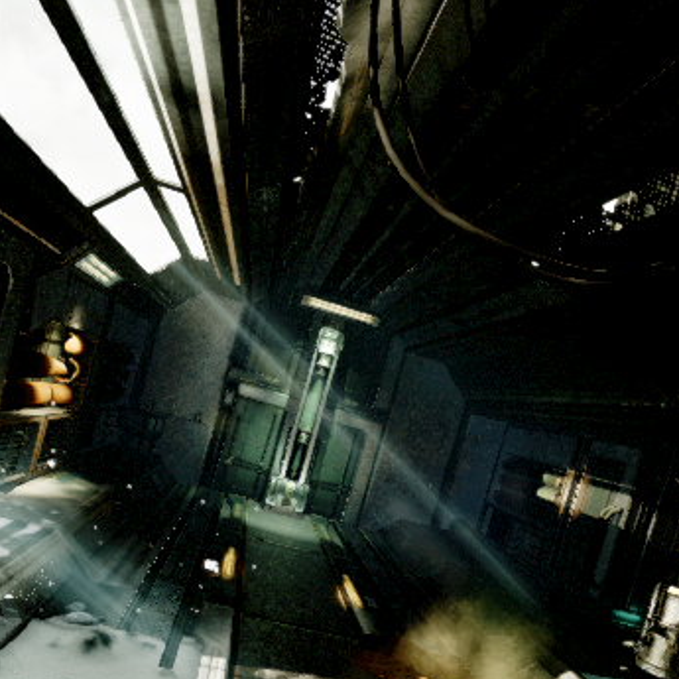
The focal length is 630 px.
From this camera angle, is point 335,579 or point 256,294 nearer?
point 335,579

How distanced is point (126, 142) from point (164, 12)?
2.30 metres

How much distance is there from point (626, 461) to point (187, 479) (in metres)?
8.62

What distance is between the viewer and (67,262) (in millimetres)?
7300

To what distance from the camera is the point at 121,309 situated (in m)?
10.6

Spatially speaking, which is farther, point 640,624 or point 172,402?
point 172,402

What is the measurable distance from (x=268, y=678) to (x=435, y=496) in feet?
30.7

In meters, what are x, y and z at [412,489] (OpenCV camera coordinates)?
(1.65, 3.43, 13.83)

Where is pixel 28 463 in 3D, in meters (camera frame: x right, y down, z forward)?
(-3.90, 1.59, 7.77)

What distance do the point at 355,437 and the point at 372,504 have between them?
61.5 inches

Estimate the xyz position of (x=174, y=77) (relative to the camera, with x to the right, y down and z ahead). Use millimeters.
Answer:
(-1009, -1546, 4214)

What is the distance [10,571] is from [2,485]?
2436mm

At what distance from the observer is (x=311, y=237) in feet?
30.9

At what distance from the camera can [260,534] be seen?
10355mm

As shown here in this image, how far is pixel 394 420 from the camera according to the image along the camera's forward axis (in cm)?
1390

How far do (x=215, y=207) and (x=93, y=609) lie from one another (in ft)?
13.7

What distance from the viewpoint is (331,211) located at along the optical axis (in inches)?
320

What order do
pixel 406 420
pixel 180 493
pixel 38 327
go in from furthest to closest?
pixel 406 420 > pixel 180 493 > pixel 38 327

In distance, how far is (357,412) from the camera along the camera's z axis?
45.3 ft

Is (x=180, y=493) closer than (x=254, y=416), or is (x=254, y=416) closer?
(x=180, y=493)

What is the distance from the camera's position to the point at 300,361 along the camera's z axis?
13774 mm

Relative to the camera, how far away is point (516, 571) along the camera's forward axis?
1089 centimetres

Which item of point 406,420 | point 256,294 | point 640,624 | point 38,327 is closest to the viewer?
point 38,327
